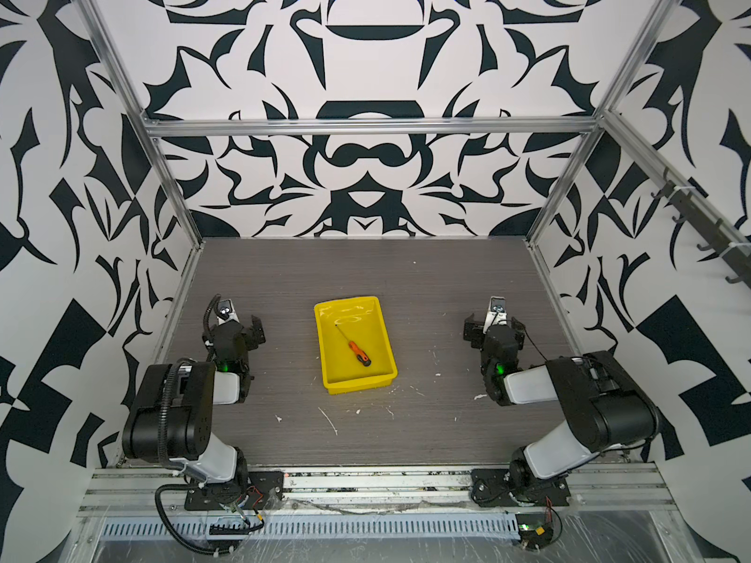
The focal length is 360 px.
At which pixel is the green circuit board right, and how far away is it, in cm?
(535, 532), 71.2 cm
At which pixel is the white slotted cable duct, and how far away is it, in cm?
(471, 526), 71.6 cm
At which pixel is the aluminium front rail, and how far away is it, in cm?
(639, 489), 76.6 cm
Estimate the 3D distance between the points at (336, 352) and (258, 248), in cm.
52.1
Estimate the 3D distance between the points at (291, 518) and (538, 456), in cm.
49.2
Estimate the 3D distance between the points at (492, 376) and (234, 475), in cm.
54.1
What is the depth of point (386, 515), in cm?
72.7
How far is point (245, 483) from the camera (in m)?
0.69
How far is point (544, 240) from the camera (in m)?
1.25
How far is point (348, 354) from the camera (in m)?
0.96
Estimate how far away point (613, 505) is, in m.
0.74
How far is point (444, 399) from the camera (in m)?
0.88
